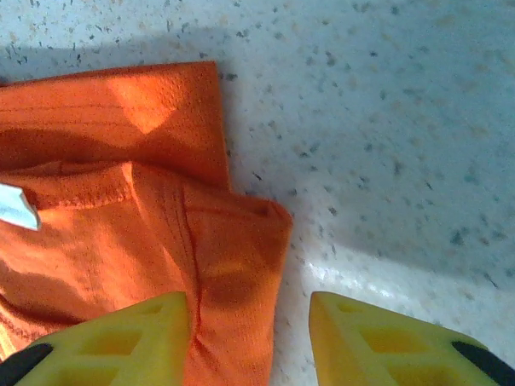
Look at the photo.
Lining my fingers up with the t-shirt seen at (x=98, y=216) takes a sideways move of 5.4 centimetres to the left.
In the gripper's forward direction, the gap from the tips to the t-shirt seen at (x=98, y=216) measures 3.4 centimetres.
Straight-line range from the fingertips to the white label seen at (x=7, y=205): 9.8 centimetres.
In the gripper's frame, the t-shirt seen at (x=98, y=216) sits relative to its pointing line, up or down, at 0.9 centimetres up.
